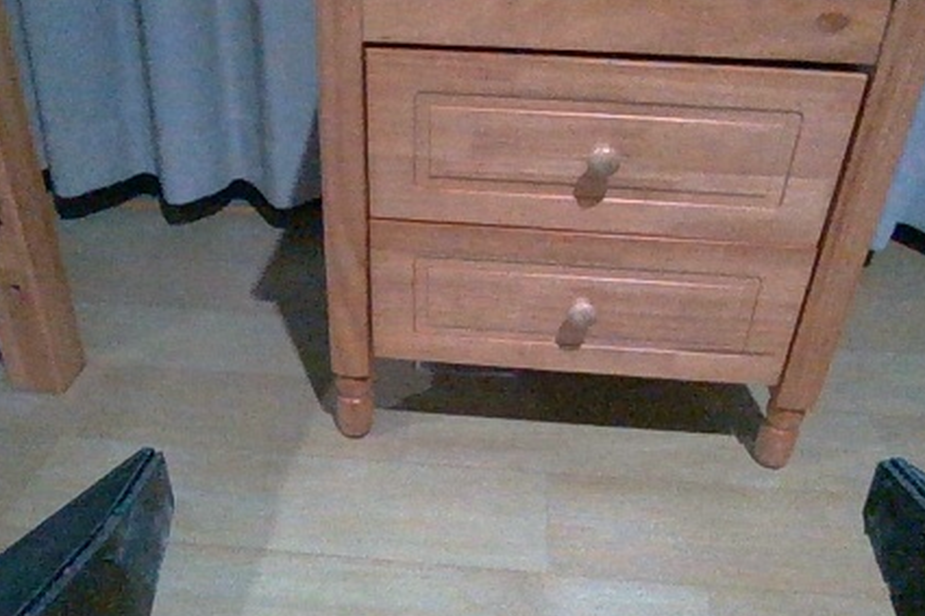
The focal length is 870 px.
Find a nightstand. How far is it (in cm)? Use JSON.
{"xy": [619, 92], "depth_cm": 63.4}
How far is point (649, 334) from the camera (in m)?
0.736
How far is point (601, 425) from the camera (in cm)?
88.8
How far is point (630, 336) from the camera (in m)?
0.738
